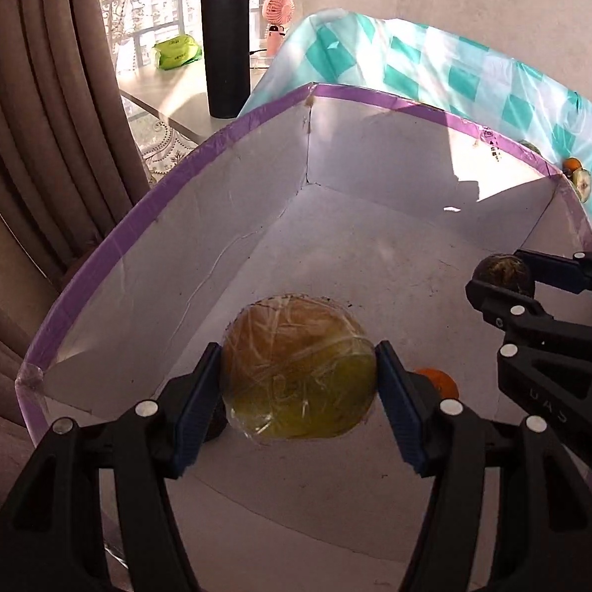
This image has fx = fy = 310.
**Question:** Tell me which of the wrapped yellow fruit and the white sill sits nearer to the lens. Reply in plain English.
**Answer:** In the comparison between the wrapped yellow fruit and the white sill, the closer to the camera is the wrapped yellow fruit.

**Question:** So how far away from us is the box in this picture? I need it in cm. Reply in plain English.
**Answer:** In this image, the depth of the box is roughly 16.6 centimetres.

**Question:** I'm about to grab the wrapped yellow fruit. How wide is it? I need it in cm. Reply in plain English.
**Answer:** To fit around the wrapped yellow fruit, the fingers should spread 5.3 centimetres.

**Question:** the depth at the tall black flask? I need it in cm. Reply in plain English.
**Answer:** Seen from the camera, the tall black flask lies at a depth of 32.3 centimetres.

